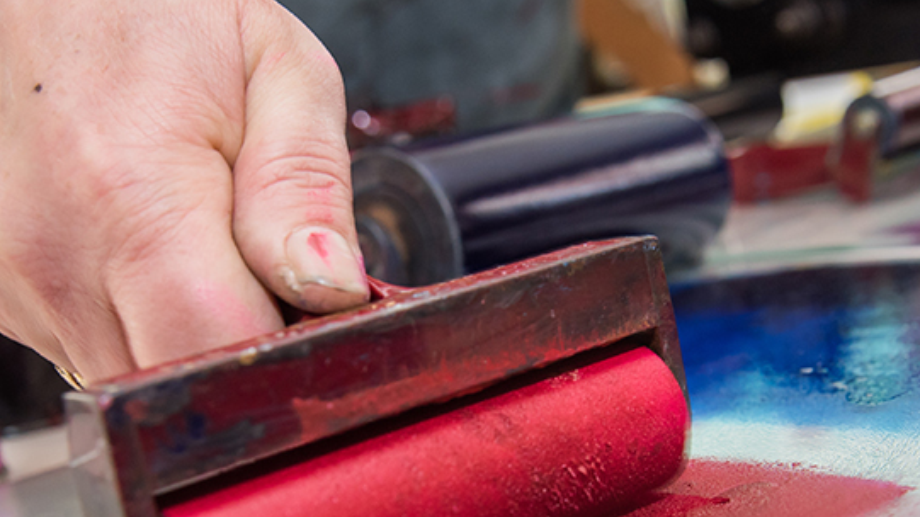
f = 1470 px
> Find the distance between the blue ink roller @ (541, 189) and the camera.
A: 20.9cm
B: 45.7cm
B: 45.7cm
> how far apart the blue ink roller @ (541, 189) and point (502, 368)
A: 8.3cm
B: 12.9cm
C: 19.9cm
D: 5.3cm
C: 19.9cm
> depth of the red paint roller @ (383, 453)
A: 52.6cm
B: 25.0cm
B: 25.0cm
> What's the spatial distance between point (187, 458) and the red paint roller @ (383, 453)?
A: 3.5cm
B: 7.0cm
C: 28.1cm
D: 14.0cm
A: 3.5cm
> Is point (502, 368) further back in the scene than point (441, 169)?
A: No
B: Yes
A: No
